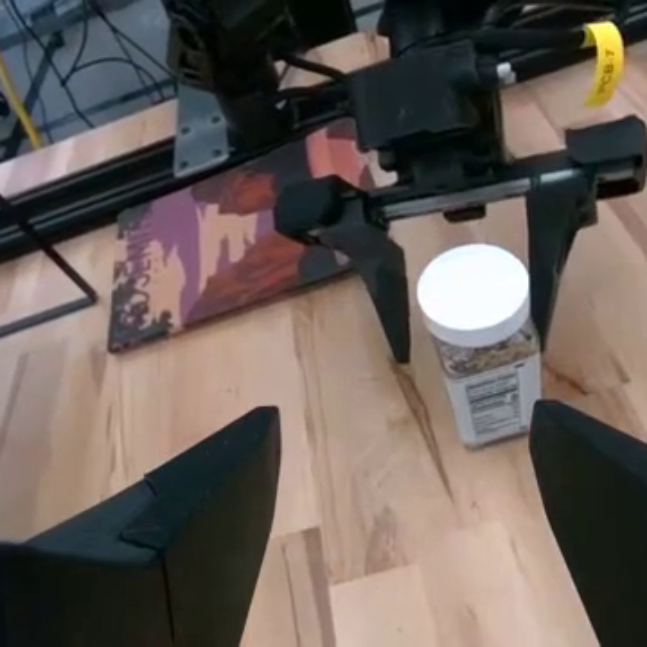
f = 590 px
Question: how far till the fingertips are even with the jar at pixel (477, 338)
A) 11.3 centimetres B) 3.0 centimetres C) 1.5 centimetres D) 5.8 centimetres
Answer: A) 11.3 centimetres

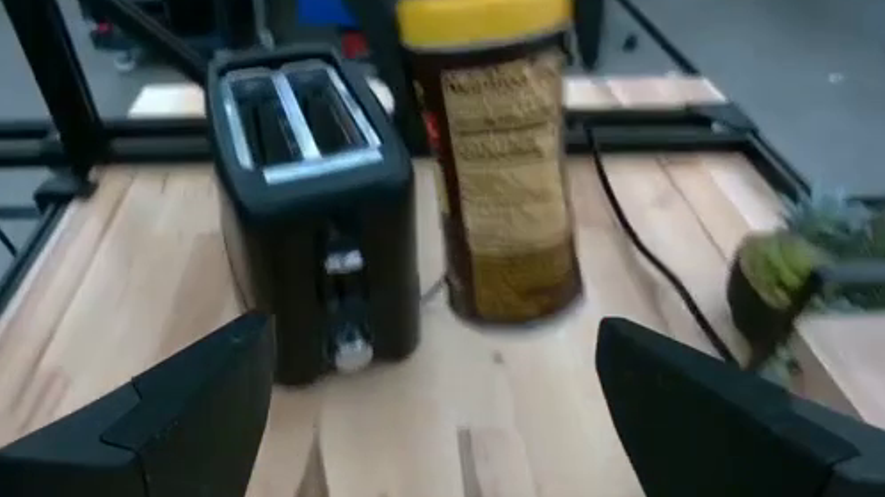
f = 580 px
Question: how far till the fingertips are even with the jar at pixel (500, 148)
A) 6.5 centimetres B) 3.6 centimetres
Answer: A) 6.5 centimetres

